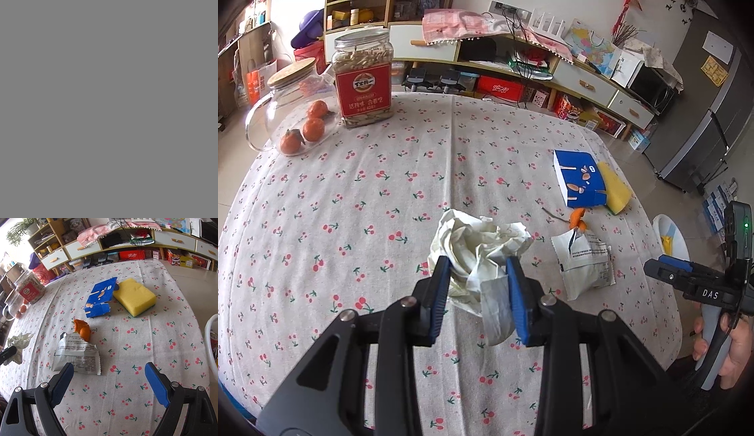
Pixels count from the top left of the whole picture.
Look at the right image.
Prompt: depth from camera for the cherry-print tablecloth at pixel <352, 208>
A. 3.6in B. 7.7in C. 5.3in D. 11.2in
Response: B.

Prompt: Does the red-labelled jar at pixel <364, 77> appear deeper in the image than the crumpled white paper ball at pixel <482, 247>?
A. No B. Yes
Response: B.

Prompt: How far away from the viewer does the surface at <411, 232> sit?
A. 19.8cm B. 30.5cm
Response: A.

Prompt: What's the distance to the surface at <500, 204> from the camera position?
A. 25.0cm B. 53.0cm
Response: A.

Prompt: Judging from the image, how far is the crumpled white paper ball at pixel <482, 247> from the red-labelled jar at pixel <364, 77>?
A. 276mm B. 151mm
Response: A.

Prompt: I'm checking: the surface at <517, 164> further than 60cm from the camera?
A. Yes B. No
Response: B.

